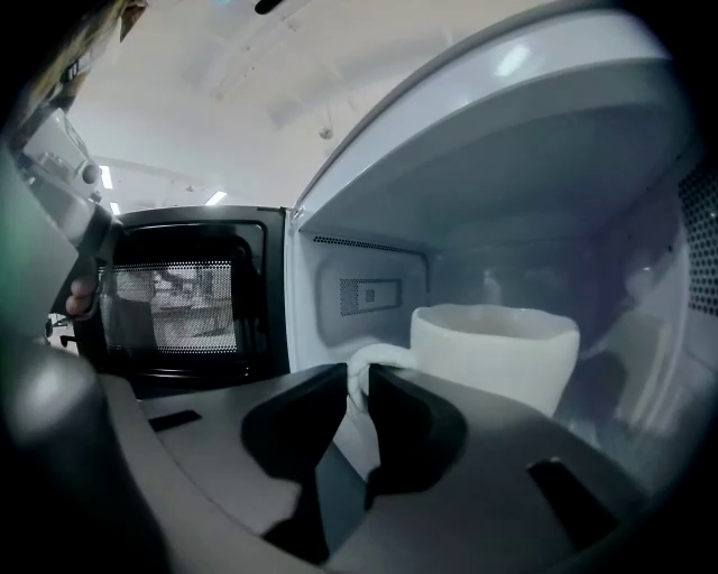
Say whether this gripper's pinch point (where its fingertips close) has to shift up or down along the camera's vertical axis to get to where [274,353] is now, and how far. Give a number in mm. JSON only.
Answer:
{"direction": "down", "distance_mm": 34}

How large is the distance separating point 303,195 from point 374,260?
5.71 inches

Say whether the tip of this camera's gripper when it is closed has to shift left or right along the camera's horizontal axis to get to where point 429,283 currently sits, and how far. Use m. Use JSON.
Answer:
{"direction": "right", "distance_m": 0.154}

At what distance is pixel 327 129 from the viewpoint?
6.026ft

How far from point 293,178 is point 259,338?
3.541m

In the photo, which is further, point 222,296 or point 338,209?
point 222,296

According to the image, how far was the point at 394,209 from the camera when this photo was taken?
0.427ft

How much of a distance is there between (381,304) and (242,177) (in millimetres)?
3022

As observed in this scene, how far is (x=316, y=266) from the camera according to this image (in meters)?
0.198

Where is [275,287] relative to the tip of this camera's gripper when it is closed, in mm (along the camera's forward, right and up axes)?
(74, -90, 47)

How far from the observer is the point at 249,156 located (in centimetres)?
199.0

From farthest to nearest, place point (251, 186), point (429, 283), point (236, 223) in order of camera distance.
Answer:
point (251, 186) → point (429, 283) → point (236, 223)

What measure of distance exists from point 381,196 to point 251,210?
0.151m

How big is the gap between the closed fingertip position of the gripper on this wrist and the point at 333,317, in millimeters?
116

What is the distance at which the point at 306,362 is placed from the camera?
19.1 cm

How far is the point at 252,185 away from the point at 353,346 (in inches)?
121.86

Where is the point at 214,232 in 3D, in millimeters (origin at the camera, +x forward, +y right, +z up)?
(150, -163, 55)

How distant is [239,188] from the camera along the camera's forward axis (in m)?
2.059

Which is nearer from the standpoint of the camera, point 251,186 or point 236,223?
point 236,223

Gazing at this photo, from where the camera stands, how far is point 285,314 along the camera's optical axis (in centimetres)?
18.6

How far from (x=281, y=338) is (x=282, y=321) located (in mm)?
21

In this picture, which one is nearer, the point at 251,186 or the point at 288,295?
the point at 288,295

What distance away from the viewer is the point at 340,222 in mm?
162

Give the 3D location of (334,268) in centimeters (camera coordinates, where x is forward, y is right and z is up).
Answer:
(21.8, -3.4, 1.8)

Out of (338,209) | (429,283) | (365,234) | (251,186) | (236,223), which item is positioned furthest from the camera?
(251,186)

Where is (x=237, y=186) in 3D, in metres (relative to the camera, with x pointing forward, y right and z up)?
(2.017, -1.863, 1.445)

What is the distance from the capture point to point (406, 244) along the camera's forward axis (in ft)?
0.937
